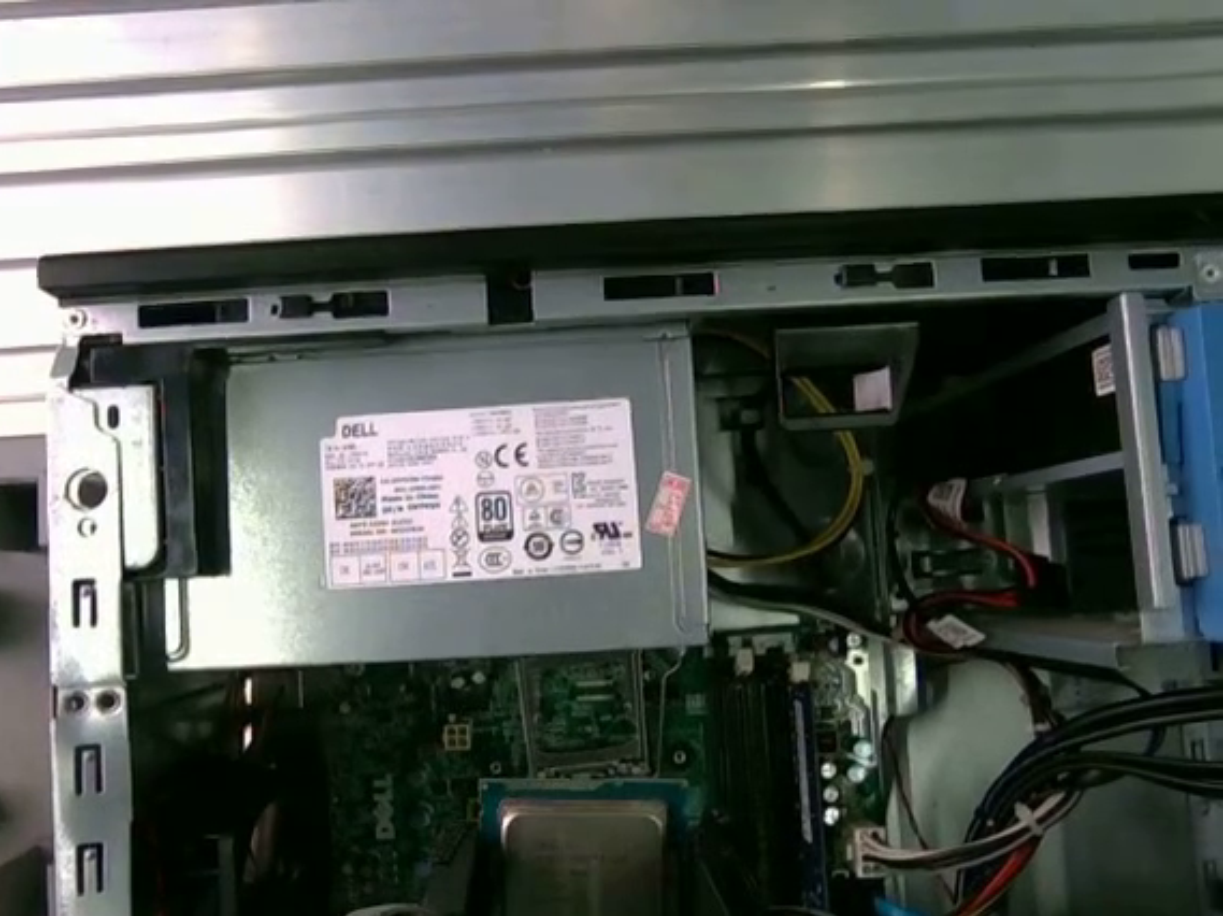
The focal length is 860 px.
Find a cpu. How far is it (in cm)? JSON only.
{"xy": [585, 889], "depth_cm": 14.9}
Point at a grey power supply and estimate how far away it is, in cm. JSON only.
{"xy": [430, 495], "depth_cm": 21.1}
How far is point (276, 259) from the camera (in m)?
0.201
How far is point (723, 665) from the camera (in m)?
0.347
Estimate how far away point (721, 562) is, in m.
0.347
